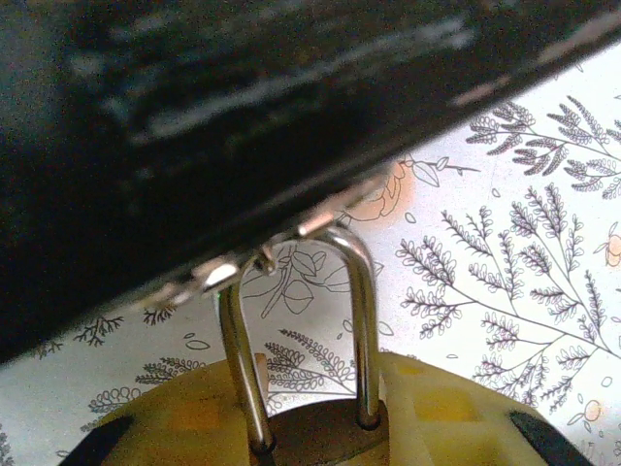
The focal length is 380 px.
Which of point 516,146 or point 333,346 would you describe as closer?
point 333,346

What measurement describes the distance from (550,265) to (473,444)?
11.2 centimetres

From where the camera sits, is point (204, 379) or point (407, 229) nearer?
point (204, 379)

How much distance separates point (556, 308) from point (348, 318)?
9.0 cm

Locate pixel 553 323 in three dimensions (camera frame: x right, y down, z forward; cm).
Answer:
(9.4, 3.6, 14.7)

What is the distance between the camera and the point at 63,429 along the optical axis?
92 mm

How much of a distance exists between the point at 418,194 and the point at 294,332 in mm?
60

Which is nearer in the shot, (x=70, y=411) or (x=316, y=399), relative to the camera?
(x=70, y=411)

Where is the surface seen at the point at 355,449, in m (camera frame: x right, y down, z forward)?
(0.008, 0.041, 0.072)

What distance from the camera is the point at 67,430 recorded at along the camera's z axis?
9.2 centimetres

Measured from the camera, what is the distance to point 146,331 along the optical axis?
9.8 cm

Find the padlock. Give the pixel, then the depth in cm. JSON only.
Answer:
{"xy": [316, 432], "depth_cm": 7.5}

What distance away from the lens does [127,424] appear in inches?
2.46

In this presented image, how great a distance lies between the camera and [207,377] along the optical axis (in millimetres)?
79

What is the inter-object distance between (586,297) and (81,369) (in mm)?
181

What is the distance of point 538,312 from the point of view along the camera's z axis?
145 mm

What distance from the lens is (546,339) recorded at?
5.76 inches

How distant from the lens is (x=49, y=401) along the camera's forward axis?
0.091 metres
